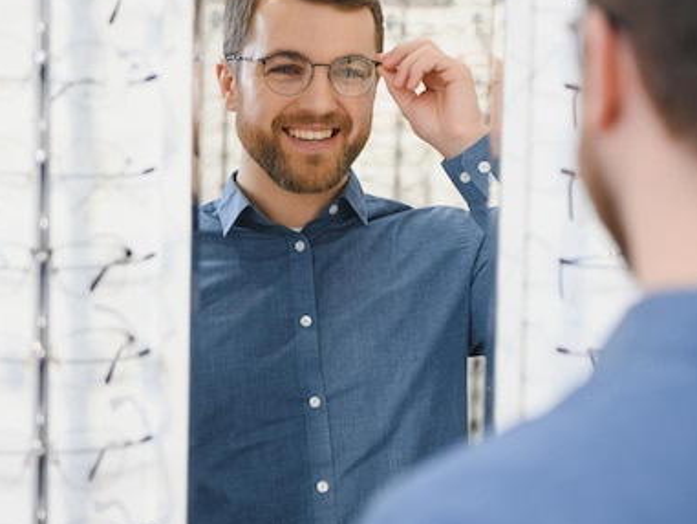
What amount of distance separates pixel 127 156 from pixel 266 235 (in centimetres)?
16

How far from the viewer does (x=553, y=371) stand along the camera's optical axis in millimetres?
1053

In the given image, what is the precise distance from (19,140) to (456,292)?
16.7 inches

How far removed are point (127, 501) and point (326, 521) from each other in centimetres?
19

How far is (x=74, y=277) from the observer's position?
40.2 inches

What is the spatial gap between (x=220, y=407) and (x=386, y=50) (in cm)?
36

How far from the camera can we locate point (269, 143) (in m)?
1.09

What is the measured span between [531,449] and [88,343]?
2.18ft

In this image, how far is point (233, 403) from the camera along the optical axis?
3.52 ft

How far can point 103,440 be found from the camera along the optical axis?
40.6 inches

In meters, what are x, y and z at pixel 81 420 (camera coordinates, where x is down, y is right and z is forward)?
(0.14, -0.23, 1.03)

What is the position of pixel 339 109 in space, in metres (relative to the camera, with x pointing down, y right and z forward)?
(-0.14, -0.01, 1.09)

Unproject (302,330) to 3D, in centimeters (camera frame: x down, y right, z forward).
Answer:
(6, -4, 110)

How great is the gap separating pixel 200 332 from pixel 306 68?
263mm

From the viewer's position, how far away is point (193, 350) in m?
1.04

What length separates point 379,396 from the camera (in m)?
1.11

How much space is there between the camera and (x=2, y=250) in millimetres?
1020

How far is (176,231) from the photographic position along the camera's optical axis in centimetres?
101
